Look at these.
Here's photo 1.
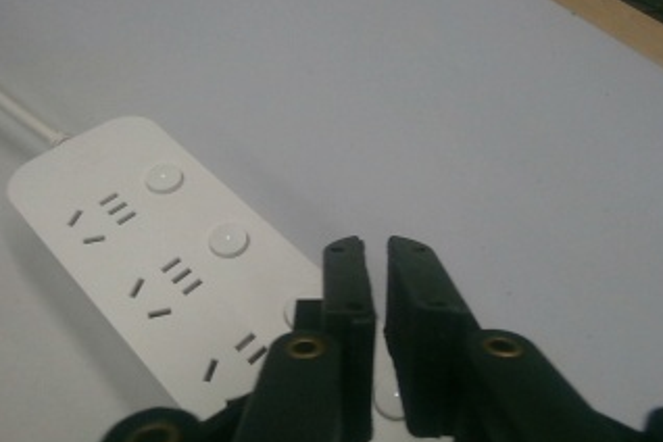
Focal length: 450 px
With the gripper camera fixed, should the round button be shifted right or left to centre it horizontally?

right

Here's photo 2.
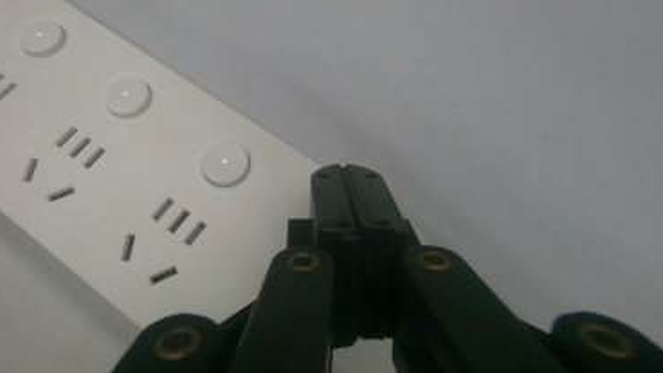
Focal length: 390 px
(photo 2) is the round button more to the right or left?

left

